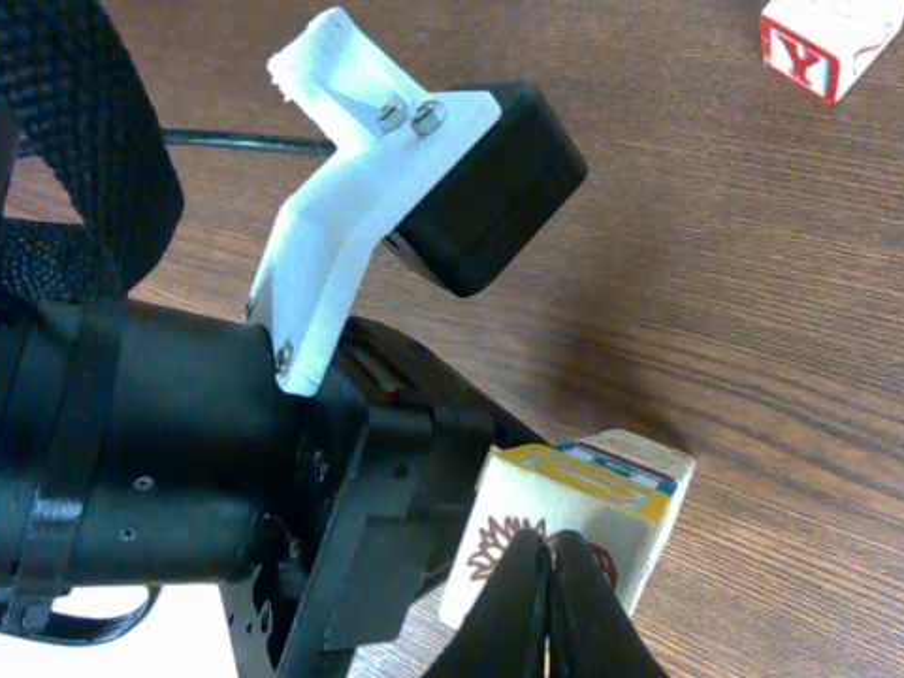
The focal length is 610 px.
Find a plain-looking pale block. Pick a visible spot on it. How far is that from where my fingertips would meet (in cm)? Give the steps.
Where the fingertips would meet: at (543, 561), depth ≈ 9.5 cm
Plain-looking pale block: at (827, 36), depth ≈ 18.5 cm
Ahead = object depth − fingertip depth = 18.5 − 9.5 = 9.0 cm
Right of the fingertips ≈ 8.7 cm
Down from the fingertips ≈ -12.7 cm
Straight-line distance = √(ahead² + right² + down²) = √(9.0² + 8.7² + (-12.7)²) = 17.8 cm
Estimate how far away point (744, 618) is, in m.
0.20
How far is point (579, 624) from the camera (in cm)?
6.4
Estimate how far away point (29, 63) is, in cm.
7.9
